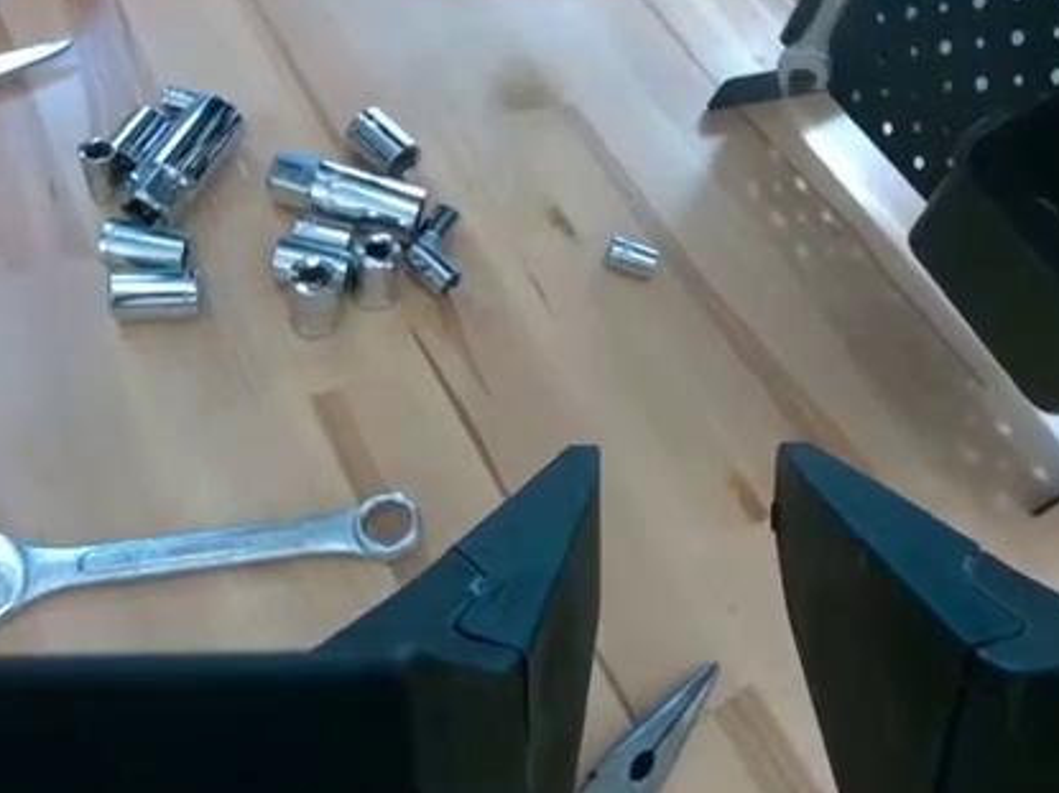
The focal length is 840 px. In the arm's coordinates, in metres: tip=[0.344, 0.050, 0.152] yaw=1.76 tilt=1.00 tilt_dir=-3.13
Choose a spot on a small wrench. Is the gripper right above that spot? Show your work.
Small wrench: at (29, 572)
Where the gripper would land: (516, 727)
Offset right in the image ≈ -0.138 m
Offset up in the image ≈ 0.029 m
Image right, in the arm's axes = (cos(yaw), sin(yaw)) = (cos(1.76), sin(1.76)) = (-0.188, 0.982)
Image up, in the arm's axes = (-sin(yaw), cos(yaw)) = (-0.982, -0.188)
Move = offset right × image right + offset up × image up = -0.138 × (-0.188, 0.982) + 0.029 × (-0.982, -0.188) = (-0.003, -0.141) m
Target = tip + move = (0.344, 0.050) + (-0.003, -0.141) = (0.341, -0.091) m
Distance to move = √((-0.003)² + (-0.141)²) = 0.141 m
Lined up (within 0.02 m)? 0.141 ≥ 0.02, so no
